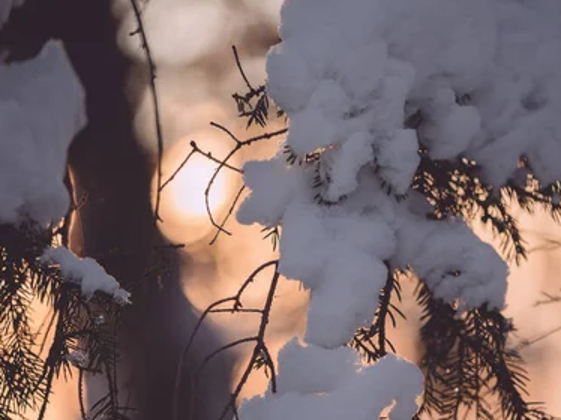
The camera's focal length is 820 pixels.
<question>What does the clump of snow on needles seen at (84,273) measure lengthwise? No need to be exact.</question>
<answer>From one end to the other, the clump of snow on needles seen at (84,273) is roughly 70 mm.</answer>
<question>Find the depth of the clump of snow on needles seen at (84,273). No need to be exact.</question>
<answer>Measured from the camera, the clump of snow on needles seen at (84,273) is 595 mm away.</answer>
